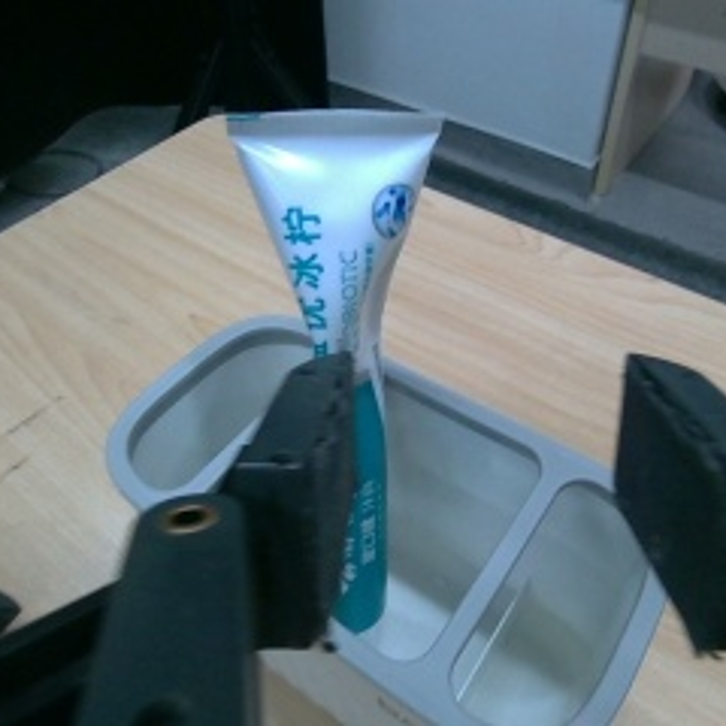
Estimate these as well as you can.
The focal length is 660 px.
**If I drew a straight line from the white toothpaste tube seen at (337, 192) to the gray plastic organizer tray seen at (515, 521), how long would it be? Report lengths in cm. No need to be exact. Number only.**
9

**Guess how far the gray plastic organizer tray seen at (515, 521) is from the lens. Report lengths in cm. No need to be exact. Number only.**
17

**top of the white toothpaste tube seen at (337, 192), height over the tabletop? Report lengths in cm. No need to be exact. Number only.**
19

